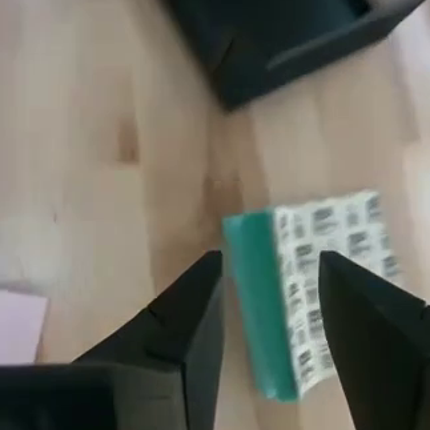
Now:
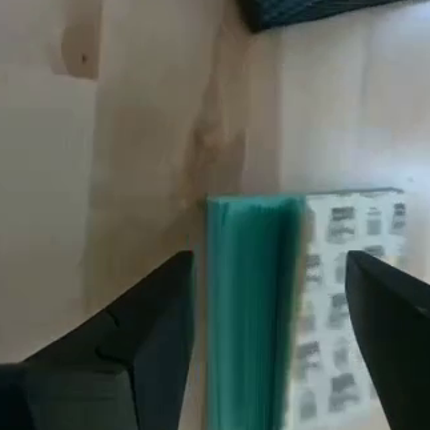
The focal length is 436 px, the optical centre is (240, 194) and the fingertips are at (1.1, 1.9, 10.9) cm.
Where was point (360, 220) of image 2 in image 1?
[339, 216]
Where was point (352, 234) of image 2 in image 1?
[335, 227]
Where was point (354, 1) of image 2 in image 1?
[298, 71]
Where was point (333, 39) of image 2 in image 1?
[289, 102]
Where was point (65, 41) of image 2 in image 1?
[119, 144]
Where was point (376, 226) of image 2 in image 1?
[355, 218]
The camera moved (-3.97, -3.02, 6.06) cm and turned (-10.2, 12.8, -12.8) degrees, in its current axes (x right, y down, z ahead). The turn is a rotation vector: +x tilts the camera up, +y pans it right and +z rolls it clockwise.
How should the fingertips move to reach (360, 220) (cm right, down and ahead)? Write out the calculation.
Same point in image 1: (339, 216)
Lens distortion: small
Corrected for the turn = (339, 216) rotated by (10.2, -12.8, 12.8) degrees = (242, 149)
Parallax in x = 242 − 360 = -118 px
Pixels from centre = 242 − 240 = 2 px
Depth = (focal length × move right − pixels from centre × move ahead) / parallax = (436 × (-3.97) − 2 × 6.06) / (-118) = (-1730.92 − 12.12) / (-118) = -1743.04 / (-118) = 14.8 cm
Right of the camera = (x − centre x) × depth / focal length = (360 − 240) × 14.8 / 436 = 4.1 cm
Down from the camera = (y − centre y) × depth / focal length = (220 − 194) × 14.8 / 436 = 0.9 cm
Offset = (right, down, depth) − fingertips = (4.1, 0.9, 14.8) − (1.1, 1.9, 10.9) = (3.0, -1.0, 3.9) cm
Between the fingers? no
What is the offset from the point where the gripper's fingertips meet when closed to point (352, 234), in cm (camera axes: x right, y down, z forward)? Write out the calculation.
Same point in image 1: (335, 227)
Lens distortion: small
Corrected for the turn = (335, 227) rotated by (10.2, -12.8, 12.8) degrees = (236, 159)
Parallax in x = 236 − 352 = -116 px
Pixels from centre = 236 − 240 = -4 px
Depth = (focal length × move right − pixels from centre × move ahead) / parallax = (436 × (-3.97) − (-4) × 6.06) / (-116) = (-1730.92 − (-24.24)) / (-116) = -1706.68 / (-116) = 14.7 cm
Right of the camera = (x − centre x) × depth / focal length = (352 − 240) × 14.7 / 436 = 3.8 cm
Down from the camera = (y − centre y) × depth / focal length = (234 − 194) × 14.7 / 436 = 1.3 cm
Offset = (right, down, depth) − fingertips = (3.8, 1.3, 14.7) − (1.1, 1.9, 10.9) = (2.7, -0.6, 3.8) cm
Between the fingers? no
